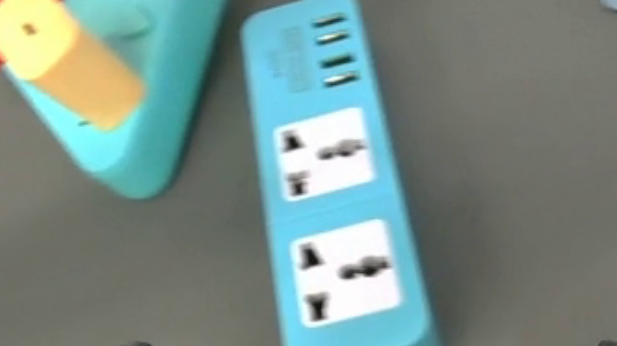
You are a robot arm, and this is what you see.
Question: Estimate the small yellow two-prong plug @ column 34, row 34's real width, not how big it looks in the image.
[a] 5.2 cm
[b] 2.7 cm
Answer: [b]

